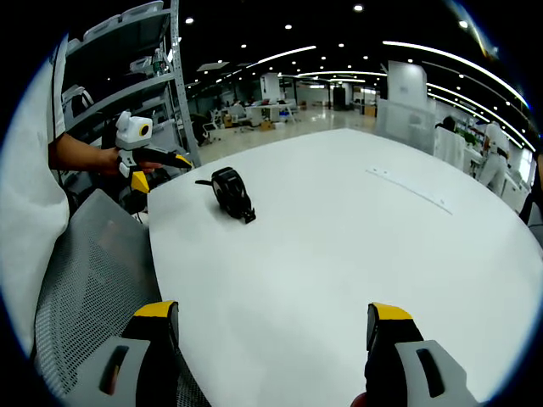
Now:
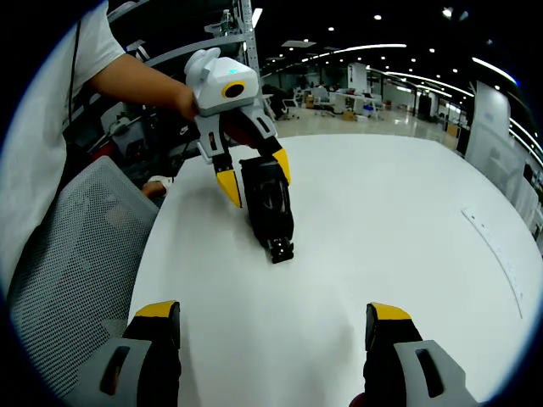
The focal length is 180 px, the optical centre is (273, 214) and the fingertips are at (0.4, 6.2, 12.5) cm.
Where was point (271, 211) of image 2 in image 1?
[235, 198]
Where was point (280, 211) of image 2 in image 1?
[241, 196]
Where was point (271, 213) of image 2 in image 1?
[235, 198]
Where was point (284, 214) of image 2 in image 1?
[244, 198]
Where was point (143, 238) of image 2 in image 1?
[143, 253]
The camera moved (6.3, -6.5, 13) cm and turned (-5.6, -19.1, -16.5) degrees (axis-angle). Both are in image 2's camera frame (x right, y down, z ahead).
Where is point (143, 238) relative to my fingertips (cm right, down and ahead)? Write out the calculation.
In image 1: (143, 253)
Lens distortion: large, but it mostly cancels out here
Corrected for the turn = (143, 253) rotated by (5.6, 19.1, 16.5) degrees = (217, 206)
Parallax in x = 217 − 143 = 74 px
Pixels from centre = 217 − 273 = -56 px
Depth = (focal length × move right − pixels from centre × move ahead) / parallax = (180 × 6.3 − (-56) × 13) / 74 = (1134 − (-728)) / 74 = 1862 / 74 = 25.2 cm
Right of the camera ≈ -22.6 cm
Down from the camera ≈ 4.2 cm
Offset = (right, down, depth) − fingertips = (-22.6, 4.2, 25.2) − (0.4, 6.2, 12.5) = (-23.0, -2.0, 12.7) cm
Between the fingers? no
